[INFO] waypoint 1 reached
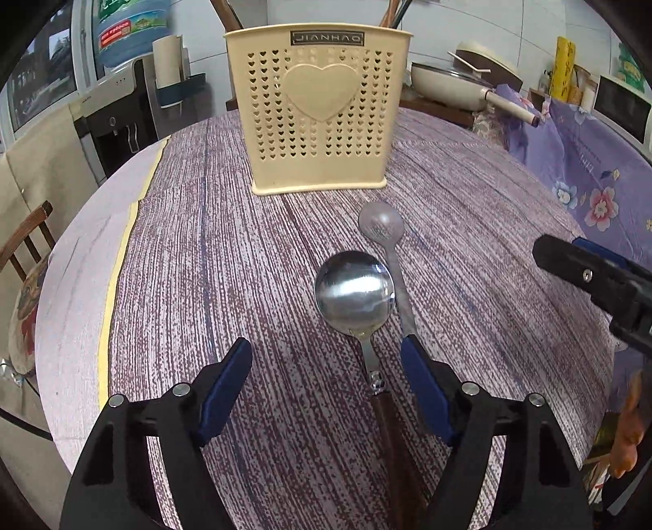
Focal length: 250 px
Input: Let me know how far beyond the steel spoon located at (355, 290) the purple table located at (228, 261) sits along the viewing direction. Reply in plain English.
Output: Around 4.0 cm, I think.
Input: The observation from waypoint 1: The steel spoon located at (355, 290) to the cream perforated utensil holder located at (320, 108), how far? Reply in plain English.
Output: roughly 14.2 cm
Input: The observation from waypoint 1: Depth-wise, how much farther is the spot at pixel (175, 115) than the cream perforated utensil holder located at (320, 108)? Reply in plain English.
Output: 38.0 cm farther.
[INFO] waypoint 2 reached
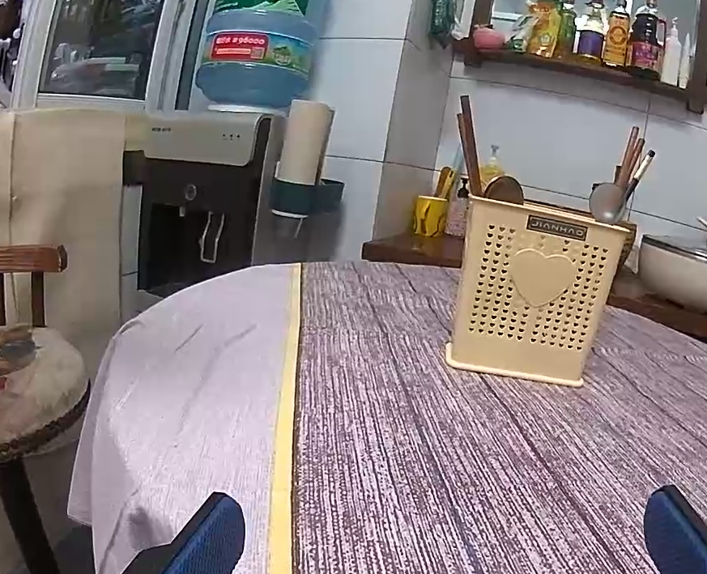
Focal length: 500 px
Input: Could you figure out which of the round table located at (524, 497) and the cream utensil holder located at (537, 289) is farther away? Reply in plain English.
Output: The cream utensil holder is deeper.
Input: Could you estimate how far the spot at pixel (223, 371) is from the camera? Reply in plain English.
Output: Maybe 37.8 cm.
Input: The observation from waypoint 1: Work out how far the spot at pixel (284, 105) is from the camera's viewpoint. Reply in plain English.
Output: That's 15.8 cm.
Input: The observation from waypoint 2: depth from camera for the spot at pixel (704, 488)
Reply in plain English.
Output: The camera is 25.7 cm from the spot at pixel (704, 488).
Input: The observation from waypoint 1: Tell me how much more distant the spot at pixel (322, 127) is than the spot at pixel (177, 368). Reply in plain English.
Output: It's 6.1 cm deeper.
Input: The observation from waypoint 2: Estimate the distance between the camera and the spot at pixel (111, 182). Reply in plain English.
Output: Approximately 99.2 cm.
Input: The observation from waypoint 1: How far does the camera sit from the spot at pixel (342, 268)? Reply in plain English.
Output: Looks like 13.4 cm.
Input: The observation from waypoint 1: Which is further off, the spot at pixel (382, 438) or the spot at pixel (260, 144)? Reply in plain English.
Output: I think the spot at pixel (260, 144).
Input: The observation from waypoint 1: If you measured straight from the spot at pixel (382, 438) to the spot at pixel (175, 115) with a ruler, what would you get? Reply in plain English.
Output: roughly 86.8 cm
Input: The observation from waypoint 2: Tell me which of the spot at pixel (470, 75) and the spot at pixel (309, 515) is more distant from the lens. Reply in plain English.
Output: Farther: the spot at pixel (470, 75)
